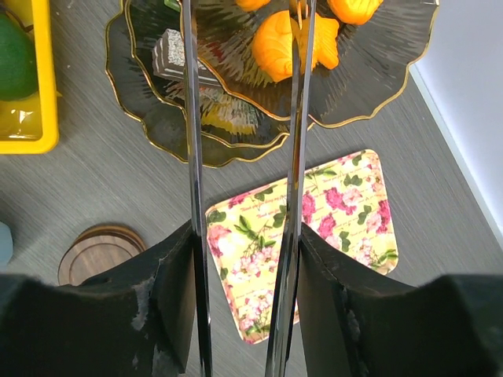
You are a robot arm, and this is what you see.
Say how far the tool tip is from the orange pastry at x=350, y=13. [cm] 13.5
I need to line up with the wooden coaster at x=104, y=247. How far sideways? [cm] left 16.3
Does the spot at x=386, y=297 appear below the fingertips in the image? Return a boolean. True
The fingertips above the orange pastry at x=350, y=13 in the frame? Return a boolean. False
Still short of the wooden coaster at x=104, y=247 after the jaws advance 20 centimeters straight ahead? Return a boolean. False
